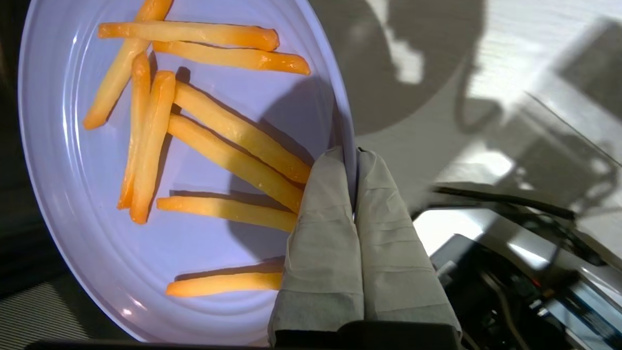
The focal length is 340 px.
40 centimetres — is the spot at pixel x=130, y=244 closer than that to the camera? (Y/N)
Y
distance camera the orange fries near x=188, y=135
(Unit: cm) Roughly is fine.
15
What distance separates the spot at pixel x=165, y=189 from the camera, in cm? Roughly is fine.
17
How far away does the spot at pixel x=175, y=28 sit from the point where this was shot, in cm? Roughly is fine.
14
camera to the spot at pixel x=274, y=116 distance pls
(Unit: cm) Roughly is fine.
14
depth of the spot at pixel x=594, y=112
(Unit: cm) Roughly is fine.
21
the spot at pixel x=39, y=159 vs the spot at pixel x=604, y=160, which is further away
spot at pixel x=604, y=160
